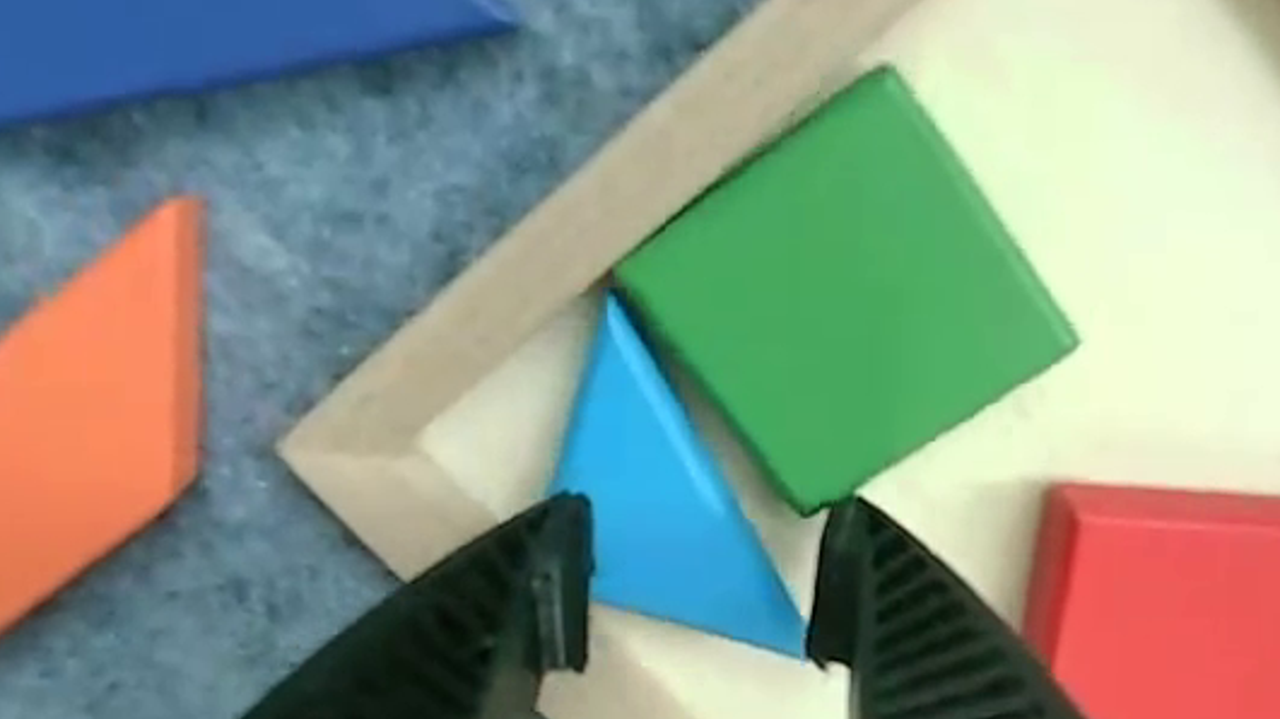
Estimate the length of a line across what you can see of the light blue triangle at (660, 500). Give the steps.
True size ≈ 1.6 cm
Edges: (596, 538), (717, 468)
Size in the image = sqrt((717 - 596)^2 + (538 - 468)^2) = 140 px
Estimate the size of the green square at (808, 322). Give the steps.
True size ≈ 3.5 cm
Edges: (708, 393), (984, 200)
Size in the image = sqrt((984 - 708)^2 + (393 - 200)^2) = 337 px
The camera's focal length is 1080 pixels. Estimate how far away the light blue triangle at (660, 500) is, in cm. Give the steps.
Distance = focal length * true size / size in the image = 1080 * 1.6 / 140 = 12.3 cm
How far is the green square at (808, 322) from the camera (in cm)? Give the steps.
Distance = focal length * true size / size in the image = 1080 * 3.5 / 337 = 11.2 cm
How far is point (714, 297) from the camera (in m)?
0.113
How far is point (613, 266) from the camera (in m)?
0.114
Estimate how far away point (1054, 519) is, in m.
0.123
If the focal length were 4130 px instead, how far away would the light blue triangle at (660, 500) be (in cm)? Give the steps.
Distance = focal length * true size / size in the image = 4130 * 1.6 / 140 = 47.2 cm
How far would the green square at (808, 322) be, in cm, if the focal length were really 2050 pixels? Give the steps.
Distance = focal length * true size / size in the image = 2050 * 3.5 / 337 = 21.3 cm
